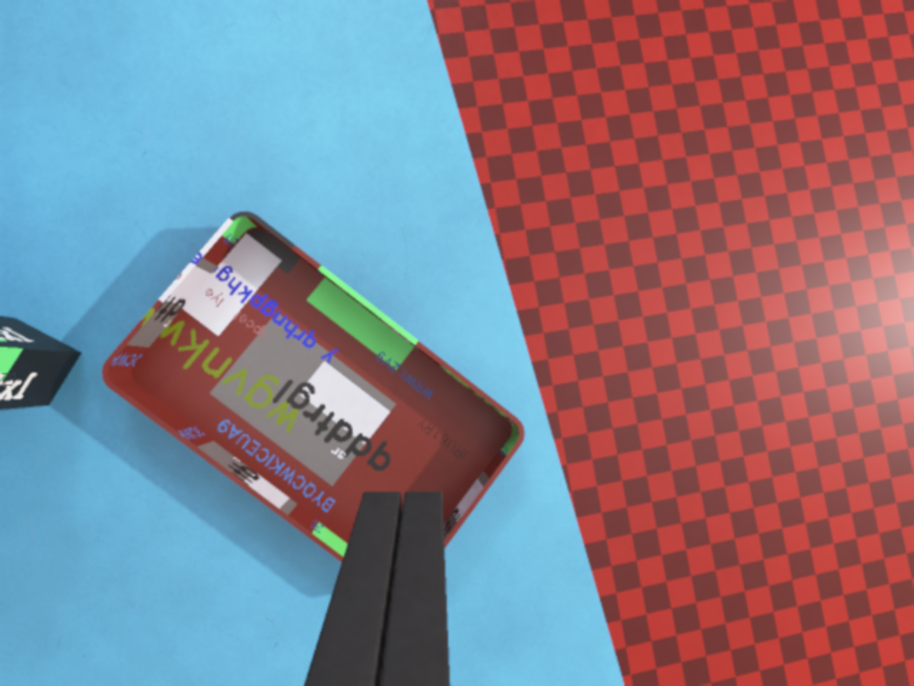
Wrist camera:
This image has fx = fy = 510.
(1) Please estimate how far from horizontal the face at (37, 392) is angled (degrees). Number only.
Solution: 90
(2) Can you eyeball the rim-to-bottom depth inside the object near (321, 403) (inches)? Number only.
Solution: 0.5
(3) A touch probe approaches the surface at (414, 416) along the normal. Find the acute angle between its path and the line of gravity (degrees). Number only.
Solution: 0
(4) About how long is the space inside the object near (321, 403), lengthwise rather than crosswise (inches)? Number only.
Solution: 4.5
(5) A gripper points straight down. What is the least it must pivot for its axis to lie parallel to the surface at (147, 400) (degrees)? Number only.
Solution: 3
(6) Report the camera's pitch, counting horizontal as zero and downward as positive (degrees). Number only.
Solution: 83
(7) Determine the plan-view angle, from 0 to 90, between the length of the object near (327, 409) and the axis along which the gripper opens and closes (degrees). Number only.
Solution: 37
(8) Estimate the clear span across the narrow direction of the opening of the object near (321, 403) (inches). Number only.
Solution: 2.6
